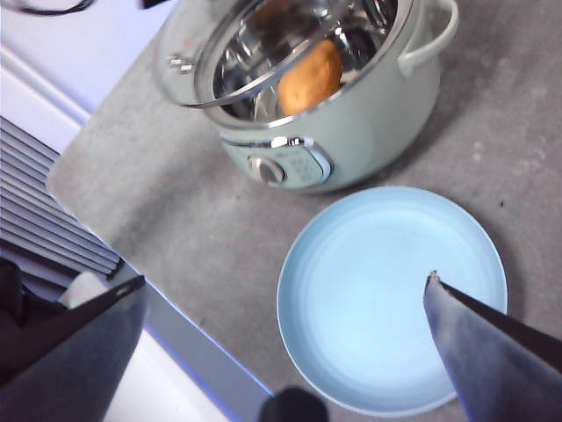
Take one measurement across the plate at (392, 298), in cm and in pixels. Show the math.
Actual size ~ 20.2 cm
Edge pixels: (327, 398), (447, 199)
Size in the image = sqrt((447 - 327)**2 + (398 - 199)**2) = 232 px
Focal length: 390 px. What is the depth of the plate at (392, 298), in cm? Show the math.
Depth = focal length * actual size / size in the image = 390 * 20.2 / 232 = 34.0 cm
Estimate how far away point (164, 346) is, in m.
0.487
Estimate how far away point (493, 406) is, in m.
0.097
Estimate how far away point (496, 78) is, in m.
0.418
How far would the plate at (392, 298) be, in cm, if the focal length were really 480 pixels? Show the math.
Depth = focal length * actual size / size in the image = 480 * 20.2 / 232 = 41.8 cm
